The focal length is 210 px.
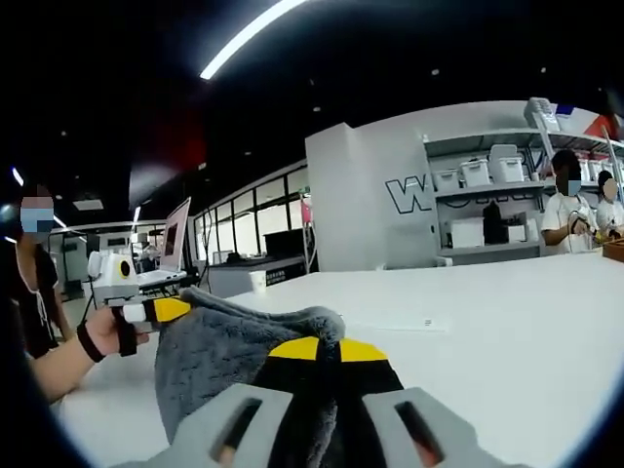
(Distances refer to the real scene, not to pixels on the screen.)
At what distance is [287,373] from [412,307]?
1.465ft

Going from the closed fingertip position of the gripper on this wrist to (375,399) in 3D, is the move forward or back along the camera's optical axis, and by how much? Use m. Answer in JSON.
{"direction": "back", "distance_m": 0.077}

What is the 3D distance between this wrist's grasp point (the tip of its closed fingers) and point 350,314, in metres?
0.359

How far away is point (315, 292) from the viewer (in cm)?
71.0

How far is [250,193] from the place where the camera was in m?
4.726

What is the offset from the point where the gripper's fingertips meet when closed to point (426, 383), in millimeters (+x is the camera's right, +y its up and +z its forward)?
(109, -110, 51)

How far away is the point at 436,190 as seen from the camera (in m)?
1.839

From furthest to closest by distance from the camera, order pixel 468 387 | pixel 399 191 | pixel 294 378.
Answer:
pixel 399 191
pixel 468 387
pixel 294 378

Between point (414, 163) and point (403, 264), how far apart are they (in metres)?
1.322

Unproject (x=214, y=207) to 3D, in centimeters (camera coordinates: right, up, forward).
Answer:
(-326.7, 109.4, 549.1)

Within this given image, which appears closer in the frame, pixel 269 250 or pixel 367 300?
pixel 367 300

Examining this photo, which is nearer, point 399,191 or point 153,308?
point 153,308

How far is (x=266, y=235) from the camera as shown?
4.013 metres

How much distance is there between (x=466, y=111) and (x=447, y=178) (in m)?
1.277

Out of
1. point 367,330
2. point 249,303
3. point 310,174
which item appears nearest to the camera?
point 367,330

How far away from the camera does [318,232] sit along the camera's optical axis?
2846 mm

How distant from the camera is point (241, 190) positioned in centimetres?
489.0

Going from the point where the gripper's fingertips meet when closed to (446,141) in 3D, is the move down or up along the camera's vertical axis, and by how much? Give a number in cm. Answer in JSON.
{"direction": "up", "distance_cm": 109.6}

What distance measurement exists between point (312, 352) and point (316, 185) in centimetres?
285.6

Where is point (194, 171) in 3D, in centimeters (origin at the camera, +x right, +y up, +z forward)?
(-37.4, 21.0, 48.2)

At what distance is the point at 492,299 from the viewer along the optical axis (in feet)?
1.142

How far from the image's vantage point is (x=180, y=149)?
0.488 meters

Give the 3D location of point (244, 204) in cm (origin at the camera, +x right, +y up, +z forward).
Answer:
(-201.3, 99.5, 486.3)

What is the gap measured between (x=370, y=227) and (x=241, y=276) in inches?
66.20

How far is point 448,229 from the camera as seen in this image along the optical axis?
194.1cm

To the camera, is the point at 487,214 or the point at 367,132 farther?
the point at 367,132

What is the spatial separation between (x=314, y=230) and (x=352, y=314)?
2.441m
